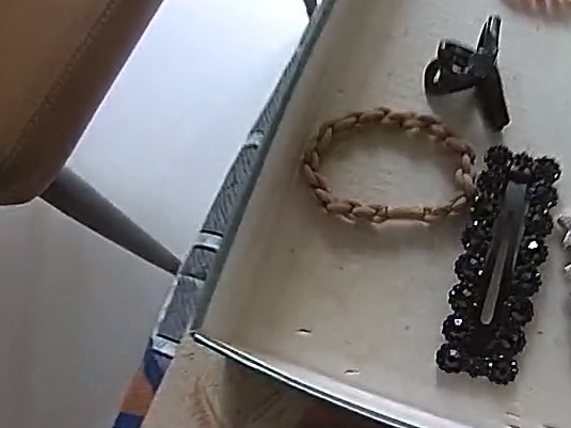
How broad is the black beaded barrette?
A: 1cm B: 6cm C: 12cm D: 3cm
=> D: 3cm
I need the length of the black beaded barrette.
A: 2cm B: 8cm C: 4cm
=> B: 8cm
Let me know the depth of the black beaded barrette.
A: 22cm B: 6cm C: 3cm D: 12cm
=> A: 22cm
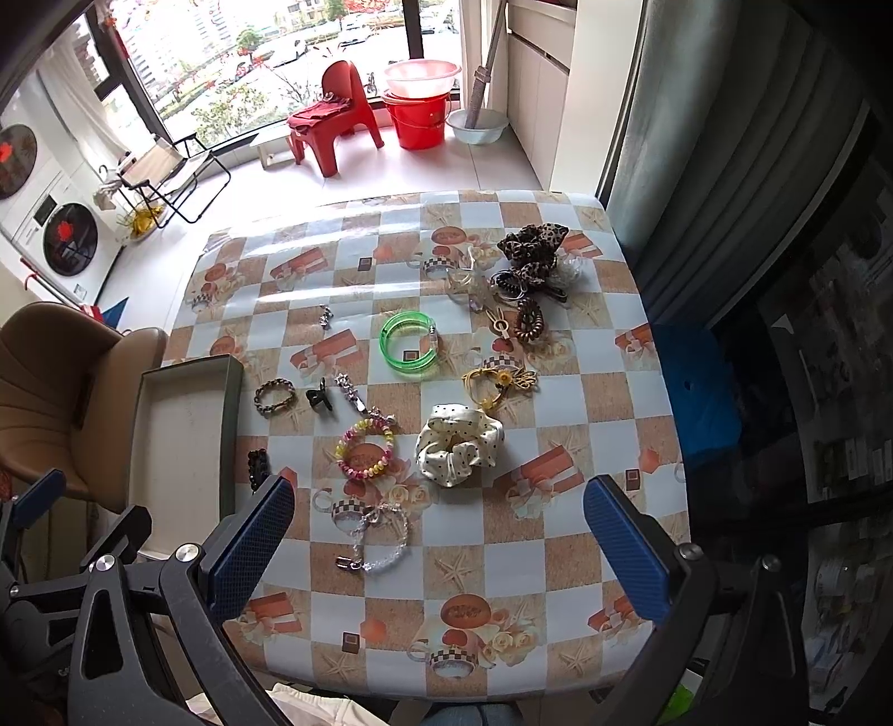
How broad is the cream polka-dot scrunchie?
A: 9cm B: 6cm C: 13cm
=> A: 9cm
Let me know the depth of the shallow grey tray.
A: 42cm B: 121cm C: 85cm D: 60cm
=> A: 42cm
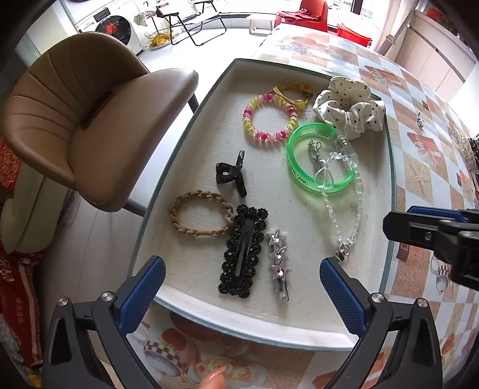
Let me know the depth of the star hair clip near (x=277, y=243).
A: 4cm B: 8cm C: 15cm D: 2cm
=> C: 15cm
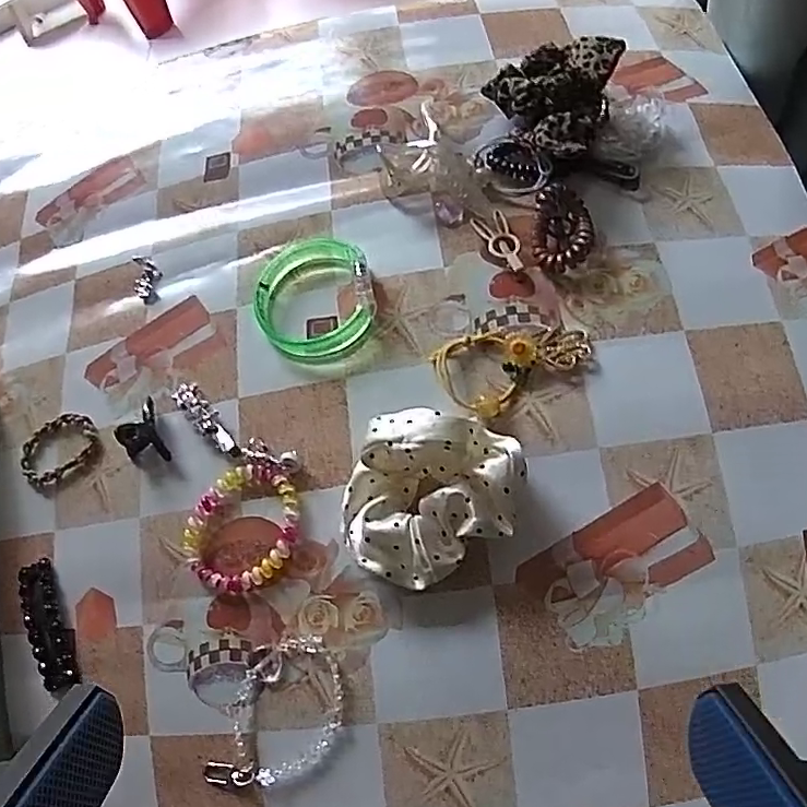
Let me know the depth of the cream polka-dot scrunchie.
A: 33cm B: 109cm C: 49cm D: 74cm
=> A: 33cm
